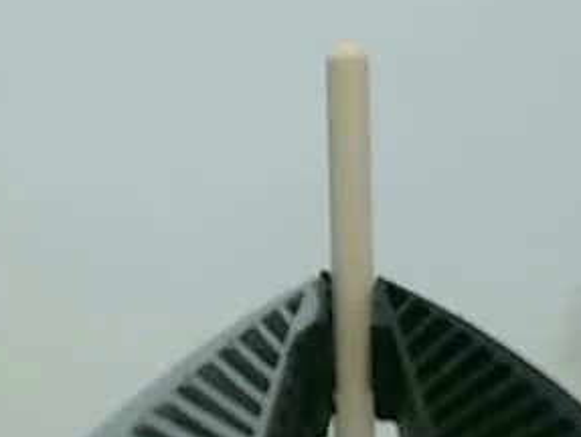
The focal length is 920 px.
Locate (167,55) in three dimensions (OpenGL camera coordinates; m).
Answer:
(-0.064, 0.085, -0.486)

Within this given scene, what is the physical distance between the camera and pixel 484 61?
49.6cm

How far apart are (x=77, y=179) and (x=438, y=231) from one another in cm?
19.1

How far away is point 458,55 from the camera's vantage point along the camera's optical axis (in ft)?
1.62

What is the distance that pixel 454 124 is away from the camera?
19.65 inches

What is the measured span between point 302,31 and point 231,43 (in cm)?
3.8

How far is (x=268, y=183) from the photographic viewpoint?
0.49 m

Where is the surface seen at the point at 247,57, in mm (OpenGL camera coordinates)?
(-23, 85, -488)

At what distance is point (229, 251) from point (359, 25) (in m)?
0.14

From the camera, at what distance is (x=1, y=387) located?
499mm

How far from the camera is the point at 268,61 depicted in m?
0.49

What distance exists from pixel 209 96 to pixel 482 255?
0.17 m

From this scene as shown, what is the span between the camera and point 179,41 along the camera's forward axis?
0.49 m

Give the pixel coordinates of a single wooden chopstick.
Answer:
(351, 199)

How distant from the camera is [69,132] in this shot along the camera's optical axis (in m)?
0.49
